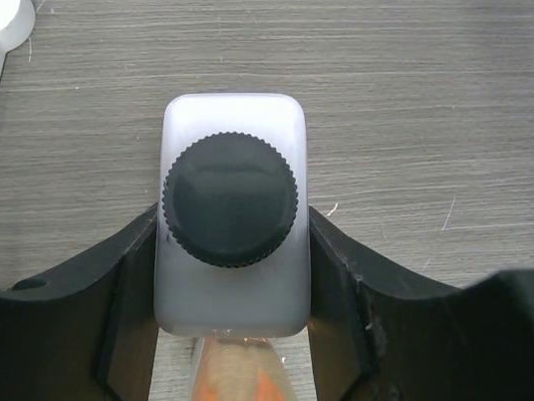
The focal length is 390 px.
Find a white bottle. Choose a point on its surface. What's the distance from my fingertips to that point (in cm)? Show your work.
Where the fingertips would meet: pixel (232, 213), depth: about 14.9 cm
White bottle: pixel (233, 121), depth: about 12.8 cm
Forward = object depth - fingertip depth = 12.8 - 14.9 = -2.1 cm
Right of the fingertips: about 0.1 cm
Down from the fingertips: about -3.2 cm
Distance = sqrt(forward^2 + right^2 + down^2) = sqrt((-2.1)^2 + 0.1^2 + (-3.2)^2) = 3.8 cm
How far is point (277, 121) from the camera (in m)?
0.128
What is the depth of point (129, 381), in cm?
9.8
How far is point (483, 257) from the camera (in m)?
0.298
